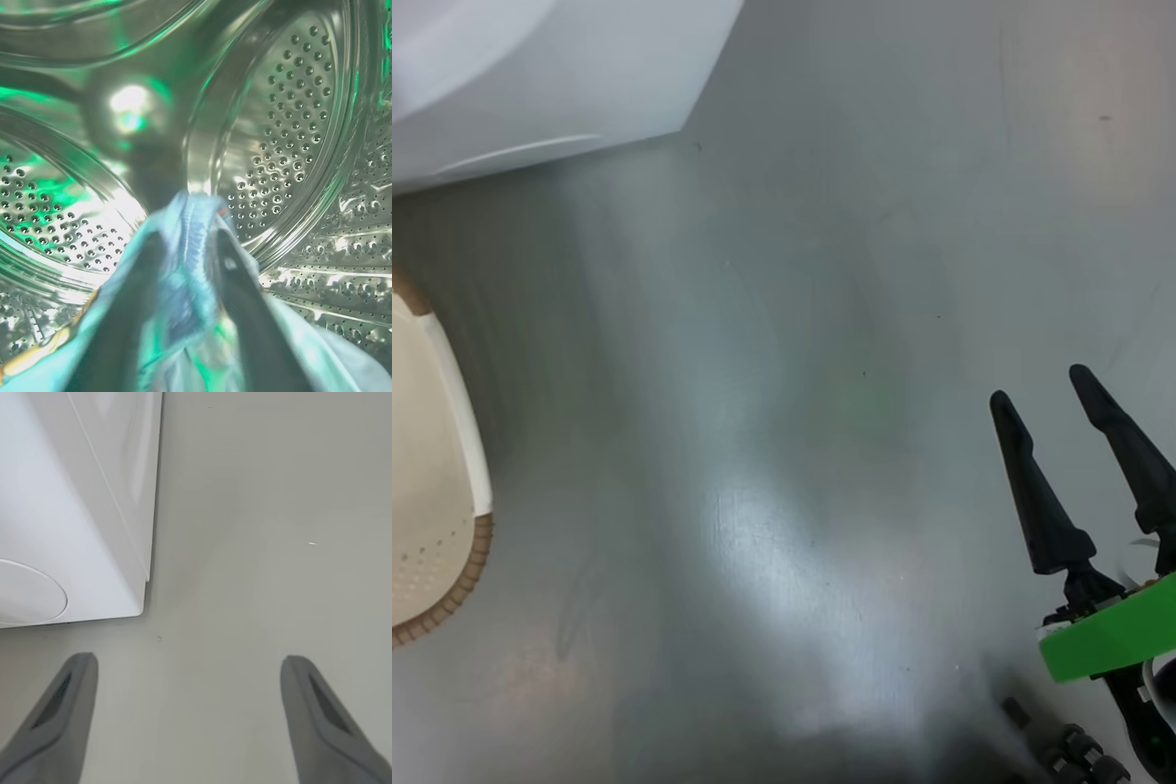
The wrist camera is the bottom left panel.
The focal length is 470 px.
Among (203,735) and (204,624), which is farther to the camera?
(204,624)

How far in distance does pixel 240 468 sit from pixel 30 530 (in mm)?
267

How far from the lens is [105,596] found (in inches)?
15.54

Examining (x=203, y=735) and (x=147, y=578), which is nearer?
(x=203, y=735)

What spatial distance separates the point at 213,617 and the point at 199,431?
24.8cm

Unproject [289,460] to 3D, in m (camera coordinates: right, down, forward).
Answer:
(0.099, -0.136, 0.498)

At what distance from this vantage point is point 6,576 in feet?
1.206

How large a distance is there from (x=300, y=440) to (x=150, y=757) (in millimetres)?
360

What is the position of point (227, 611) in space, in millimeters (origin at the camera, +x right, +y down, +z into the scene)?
(29, 21, 420)

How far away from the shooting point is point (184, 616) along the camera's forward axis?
1.396 feet

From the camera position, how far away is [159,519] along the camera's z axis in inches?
19.48

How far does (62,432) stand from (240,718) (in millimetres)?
247

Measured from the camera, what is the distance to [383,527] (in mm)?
436

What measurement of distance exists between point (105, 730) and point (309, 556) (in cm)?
23.8

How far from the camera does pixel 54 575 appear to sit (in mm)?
366

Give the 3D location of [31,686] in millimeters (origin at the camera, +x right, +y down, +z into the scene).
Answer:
(-150, 90, 418)

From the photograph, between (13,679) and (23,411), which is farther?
(13,679)

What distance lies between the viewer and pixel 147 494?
456 mm

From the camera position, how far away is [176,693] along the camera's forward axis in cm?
39.0

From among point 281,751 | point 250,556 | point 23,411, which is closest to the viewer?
point 23,411

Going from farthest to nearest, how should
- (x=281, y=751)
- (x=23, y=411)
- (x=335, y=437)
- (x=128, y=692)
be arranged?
(x=335, y=437) → (x=128, y=692) → (x=281, y=751) → (x=23, y=411)

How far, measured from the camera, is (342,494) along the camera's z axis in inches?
18.24

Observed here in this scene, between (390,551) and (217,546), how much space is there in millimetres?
157
